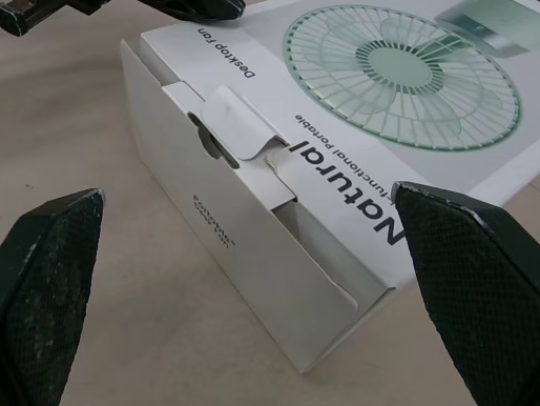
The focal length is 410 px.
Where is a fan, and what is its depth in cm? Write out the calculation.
Location: (389, 70)
Endpoints: (284, 38), (519, 117)
Apparent size = √((519 - 284)² + (117 - 38)²) = 248 px
Actual size ≈ 10.7 cm
Depth = focal length · actual size / apparent size = 410 · 10.7 / 248 = 17.7 cm
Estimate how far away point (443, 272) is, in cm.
8.1
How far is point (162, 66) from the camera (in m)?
0.178
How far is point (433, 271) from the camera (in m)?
0.085
